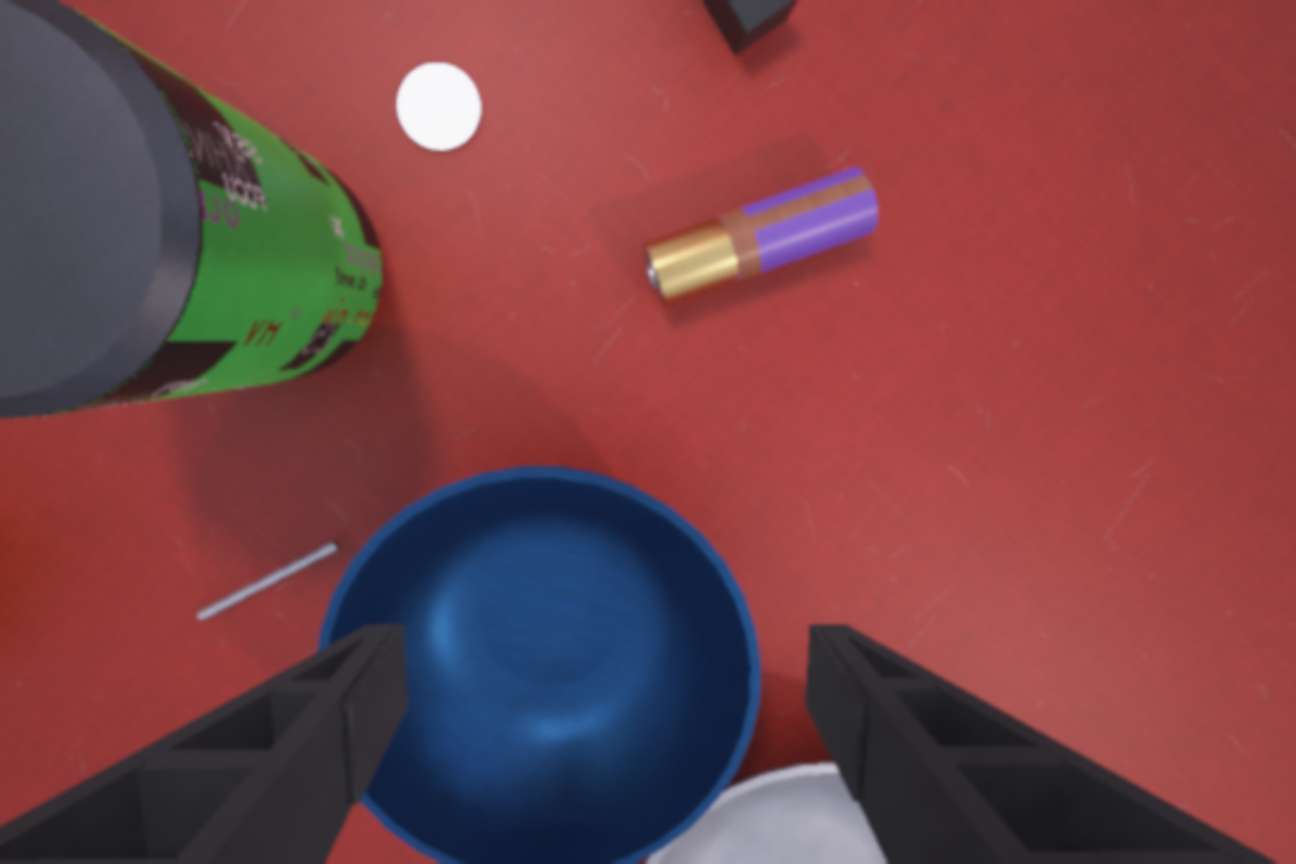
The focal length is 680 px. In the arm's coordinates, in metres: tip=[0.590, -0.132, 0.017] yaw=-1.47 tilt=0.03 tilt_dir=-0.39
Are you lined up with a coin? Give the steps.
Coin: pixel (440, 106)
Going straight down, the gripper lands at: (602, 500)
Gap right in the picture ≈ -0.051 m
Gap up in the picture ≈ 0.123 m
Picture right, in the arm's axes = (cos(yaw), sin(yaw)) = (cos(-1.47), sin(-1.47)) = (0.101, -0.995)
Picture up, in the arm's axes = (-sin(yaw), cos(yaw)) = (0.995, 0.101)
Move = gap right × picture right + gap up × picture up = -0.051 × (0.101, -0.995) + 0.123 × (0.995, 0.101) = (0.117, 0.063) m
New position = tip + move = (0.590, -0.132) + (0.117, 0.063) = (0.707, -0.069) m
Distance to move = √(0.117² + 0.063²) = 0.133 m
Lined up (within 0.02 m)? 0.133 ≥ 0.02, so no
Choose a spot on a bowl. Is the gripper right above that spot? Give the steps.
Bowl: pixel (553, 668)
Going straight down, the gripper lands at: (602, 500)
Gap right in the picture ≈ -0.017 m
Gap up in the picture ≈ -0.065 m
Picture right, in the arm's axes = (cos(yaw), sin(yaw)) = (cos(-1.47), sin(-1.47)) = (0.101, -0.995)
Picture up, in the arm's axes = (-sin(yaw), cos(yaw)) = (0.995, 0.101)
Move = gap right × picture right + gap up × picture up = -0.017 × (0.101, -0.995) + (-0.065) × (0.995, 0.101) = (-0.066, 0.010) m
New position = tip + move = (0.590, -0.132) + (-0.066, 0.010) = (0.524, -0.122) m
Distance to move = √((-0.066)² + 0.010²) = 0.067 m
Lined up (within 0.02 m)? 0.067 ≥ 0.02, so no
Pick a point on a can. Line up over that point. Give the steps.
Can: pixel (80, 222)
Going straight down, the gripper lands at: (602, 500)
Gap right in the picture ≈ -0.088 m
Gap up in the picture ≈ 0.070 m
Picture right, in the arm's axes = (cos(yaw), sin(yaw)) = (cos(-1.47), sin(-1.47)) = (0.101, -0.995)
Picture up, in the arm's axes = (-sin(yaw), cos(yaw)) = (0.995, 0.101)
Move = gap right × picture right + gap up × picture up = -0.088 × (0.101, -0.995) + 0.070 × (0.995, 0.101) = (0.061, 0.095) m
New position = tip + move = (0.590, -0.132) + (0.061, 0.095) = (0.651, -0.037) m
Distance to move = √(0.061² + 0.095²) = 0.113 m
Lined up before the move (within 0.02 m)? 0.113 ≥ 0.02, so no
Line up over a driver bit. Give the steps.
Driver bit: pixel (267, 579)
Going straight down, the gripper lands at: (602, 500)
Gap right in the picture ≈ -0.114 m
Gap up in the picture ≈ -0.032 m
Picture right, in the arm's axes = (cos(yaw), sin(yaw)) = (cos(-1.47), sin(-1.47)) = (0.101, -0.995)
Picture up, in the arm's axes = (-sin(yaw), cos(yaw)) = (0.995, 0.101)
Move = gap right × picture right + gap up × picture up = -0.114 × (0.101, -0.995) + (-0.032) × (0.995, 0.101) = (-0.043, 0.110) m
New position = tip + move = (0.590, -0.132) + (-0.043, 0.110) = (0.547, -0.022) m
Distance to move = √((-0.043)² + 0.110²) = 0.118 m
Lined up before the move (within 0.02 m)? 0.118 ≥ 0.02, so no
